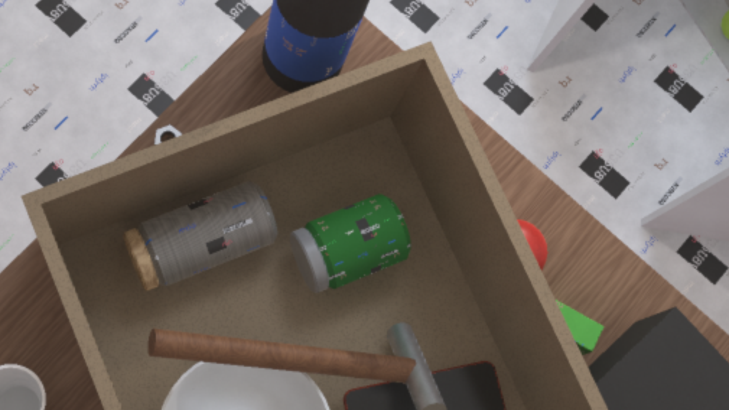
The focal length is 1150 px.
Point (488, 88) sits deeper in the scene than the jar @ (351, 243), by 106cm.
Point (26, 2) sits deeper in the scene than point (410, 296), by 88cm.
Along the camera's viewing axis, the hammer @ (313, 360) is 106cm out.
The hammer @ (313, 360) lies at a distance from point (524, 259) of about 21cm.
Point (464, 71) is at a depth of 217cm.
